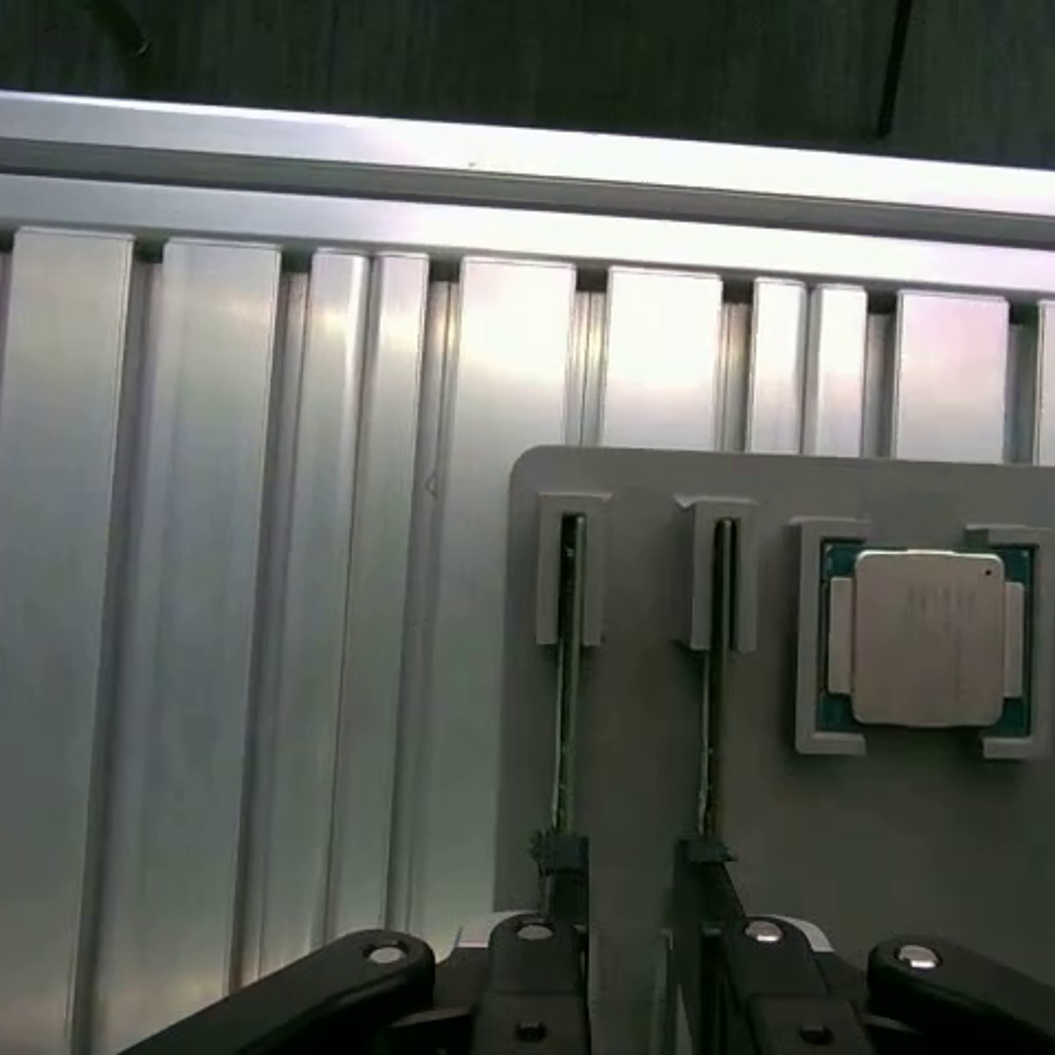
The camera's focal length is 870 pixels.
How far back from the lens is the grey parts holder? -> 22.2 cm
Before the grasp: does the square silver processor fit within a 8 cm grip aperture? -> yes
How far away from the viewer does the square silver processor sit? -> 21.1 cm
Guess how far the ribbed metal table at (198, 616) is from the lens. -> 22.9 cm
